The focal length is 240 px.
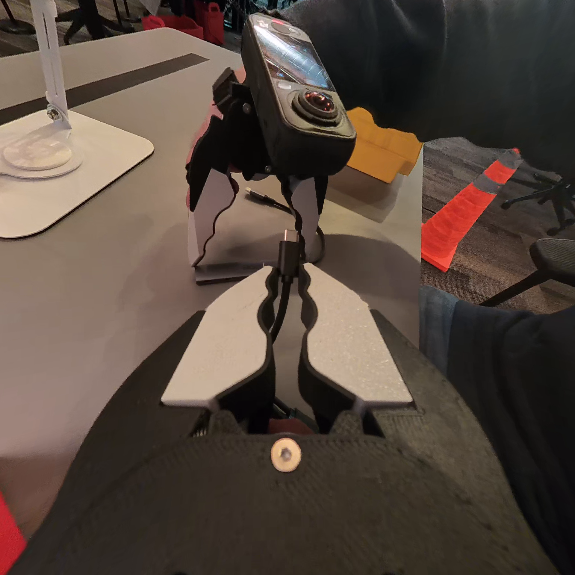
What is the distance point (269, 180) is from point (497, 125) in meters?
0.269

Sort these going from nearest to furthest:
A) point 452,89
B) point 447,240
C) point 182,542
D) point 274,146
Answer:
1. point 182,542
2. point 274,146
3. point 452,89
4. point 447,240

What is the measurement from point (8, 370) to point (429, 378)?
0.271 meters

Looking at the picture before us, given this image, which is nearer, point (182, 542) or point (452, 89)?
point (182, 542)

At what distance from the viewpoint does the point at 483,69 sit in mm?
199

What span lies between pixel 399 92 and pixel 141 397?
0.291 meters

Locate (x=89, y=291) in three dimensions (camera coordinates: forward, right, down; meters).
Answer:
(0.222, -0.182, 0.003)

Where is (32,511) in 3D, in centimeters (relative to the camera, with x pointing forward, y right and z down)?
(14.3, -15.1, 13.3)

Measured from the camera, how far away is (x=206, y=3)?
2.517m

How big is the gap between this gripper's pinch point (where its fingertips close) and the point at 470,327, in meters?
0.309

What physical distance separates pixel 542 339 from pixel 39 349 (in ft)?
1.507

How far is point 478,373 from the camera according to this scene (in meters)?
0.269

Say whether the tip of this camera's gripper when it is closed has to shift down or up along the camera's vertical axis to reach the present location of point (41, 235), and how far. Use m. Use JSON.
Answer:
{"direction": "up", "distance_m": 0.041}

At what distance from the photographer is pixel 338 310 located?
93 millimetres

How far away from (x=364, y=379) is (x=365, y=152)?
445mm

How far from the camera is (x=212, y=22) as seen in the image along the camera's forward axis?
100.55 inches

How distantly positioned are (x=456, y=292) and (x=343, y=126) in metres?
1.556

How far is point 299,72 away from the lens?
12.6cm

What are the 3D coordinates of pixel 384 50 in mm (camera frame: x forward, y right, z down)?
(194, 78, -190)

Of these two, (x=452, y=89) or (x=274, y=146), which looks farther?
(x=452, y=89)

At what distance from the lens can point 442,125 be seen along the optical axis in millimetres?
240

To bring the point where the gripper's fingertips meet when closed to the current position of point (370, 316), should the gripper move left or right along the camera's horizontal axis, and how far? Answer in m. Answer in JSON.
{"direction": "right", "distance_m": 0.031}

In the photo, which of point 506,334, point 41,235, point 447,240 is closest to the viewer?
point 41,235

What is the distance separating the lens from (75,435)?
0.165 metres

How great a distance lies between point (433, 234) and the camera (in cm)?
137.6

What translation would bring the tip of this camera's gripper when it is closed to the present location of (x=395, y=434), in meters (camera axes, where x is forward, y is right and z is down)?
(-0.087, 0.025, 0.044)

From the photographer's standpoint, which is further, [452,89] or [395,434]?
[452,89]
